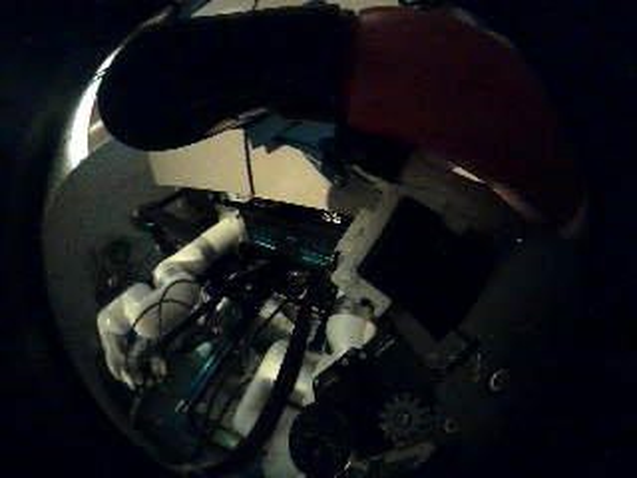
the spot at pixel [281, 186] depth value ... 30.5 centimetres
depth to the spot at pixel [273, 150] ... 25.2 centimetres
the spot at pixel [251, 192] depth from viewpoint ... 33.7 centimetres
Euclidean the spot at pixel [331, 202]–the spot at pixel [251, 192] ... 19.7 centimetres
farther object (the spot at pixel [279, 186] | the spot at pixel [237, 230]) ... The spot at pixel [237, 230]
